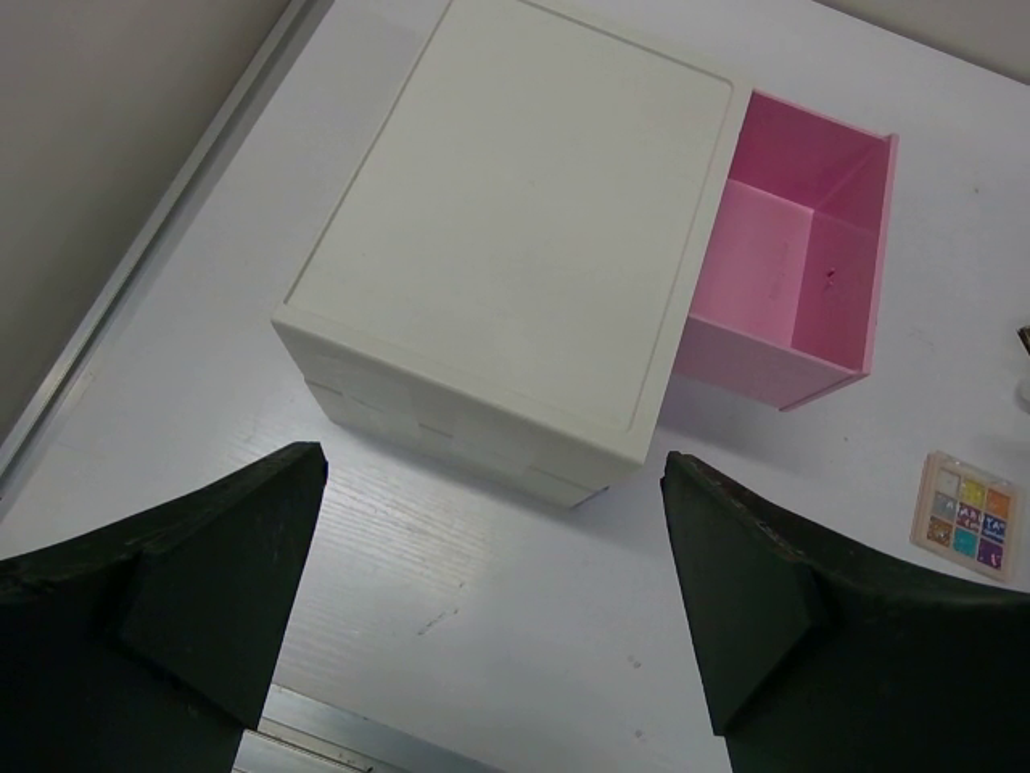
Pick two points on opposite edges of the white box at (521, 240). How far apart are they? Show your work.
Physical size ≈ 16.3 cm
Edges: (353, 178), (689, 303)
Apparent size = √((689 − 353)² + (303 − 178)²) = 358 px
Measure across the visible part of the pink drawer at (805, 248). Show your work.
Physical size ≈ 16.0 cm
Edges: (762, 399), (841, 124)
Apparent size = √((841 − 762)² + (399 − 124)²) = 286 px
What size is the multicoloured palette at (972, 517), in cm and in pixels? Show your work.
Physical size ≈ 7.4 cm
Edges: (920, 495), (1015, 535)
Apparent size = √((1015 − 920)² + (535 − 495)²) = 103 px
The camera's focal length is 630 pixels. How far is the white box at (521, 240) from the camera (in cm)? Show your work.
Depth = focal length × physical size ÷ apparent size = 630 × 16.3 ÷ 358 = 28.7 cm
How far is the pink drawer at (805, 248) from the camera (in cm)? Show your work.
Depth = focal length × physical size ÷ apparent size = 630 × 16.0 ÷ 286 = 35.2 cm
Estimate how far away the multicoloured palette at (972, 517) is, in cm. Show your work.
Depth = focal length × physical size ÷ apparent size = 630 × 7.4 ÷ 103 = 45.3 cm
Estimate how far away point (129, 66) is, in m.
0.430
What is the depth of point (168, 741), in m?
0.086
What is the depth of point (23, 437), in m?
0.407
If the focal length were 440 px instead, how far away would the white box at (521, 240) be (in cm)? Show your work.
Depth = focal length × physical size ÷ apparent size = 440 × 16.3 ÷ 358 = 20.0 cm
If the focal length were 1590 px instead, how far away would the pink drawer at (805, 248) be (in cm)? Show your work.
Depth = focal length × physical size ÷ apparent size = 1590 × 16.0 ÷ 286 = 89.0 cm
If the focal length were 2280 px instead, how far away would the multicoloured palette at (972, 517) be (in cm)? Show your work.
Depth = focal length × physical size ÷ apparent size = 2280 × 7.4 ÷ 103 = 163.8 cm
